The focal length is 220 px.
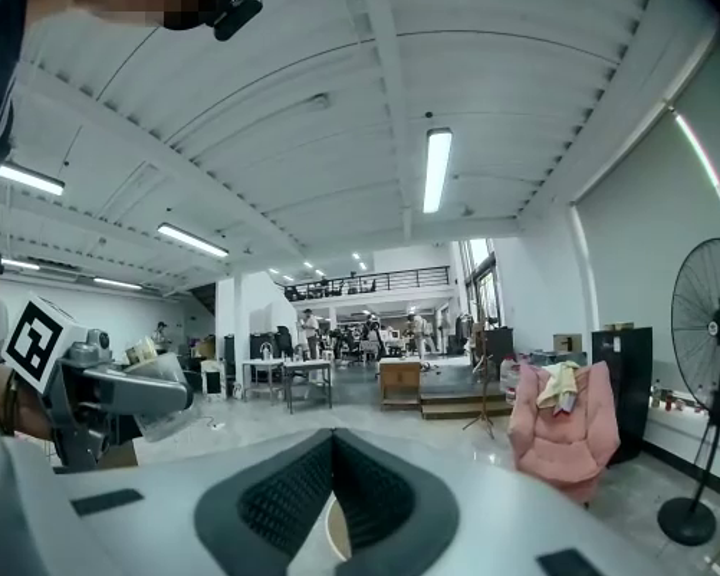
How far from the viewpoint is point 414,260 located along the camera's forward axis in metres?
5.879

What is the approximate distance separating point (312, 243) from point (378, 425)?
3.253m

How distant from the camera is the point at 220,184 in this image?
2.108 meters

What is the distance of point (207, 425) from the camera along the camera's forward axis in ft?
7.046

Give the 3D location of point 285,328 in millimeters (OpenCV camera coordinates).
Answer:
(-1500, 796, 4133)

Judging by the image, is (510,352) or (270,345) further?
(270,345)

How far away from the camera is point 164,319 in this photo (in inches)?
167.92

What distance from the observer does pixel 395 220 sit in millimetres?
3482

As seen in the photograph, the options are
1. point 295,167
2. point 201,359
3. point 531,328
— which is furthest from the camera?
point 201,359

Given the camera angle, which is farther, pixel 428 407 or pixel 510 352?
pixel 510 352

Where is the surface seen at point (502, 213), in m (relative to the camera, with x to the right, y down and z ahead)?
(2.326, -1.262, 3.266)

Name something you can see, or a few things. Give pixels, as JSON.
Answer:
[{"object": "pink armchair", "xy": [561, 430]}, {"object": "clear container", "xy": [161, 368]}, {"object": "standing fan", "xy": [716, 379]}]

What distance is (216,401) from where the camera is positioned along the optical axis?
10.683 feet

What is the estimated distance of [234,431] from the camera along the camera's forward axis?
6.931 feet

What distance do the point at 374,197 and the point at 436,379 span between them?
3280 mm

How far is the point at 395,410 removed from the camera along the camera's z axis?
3.009 meters

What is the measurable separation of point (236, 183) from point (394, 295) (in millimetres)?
4347

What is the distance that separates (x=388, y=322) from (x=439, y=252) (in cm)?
235.7
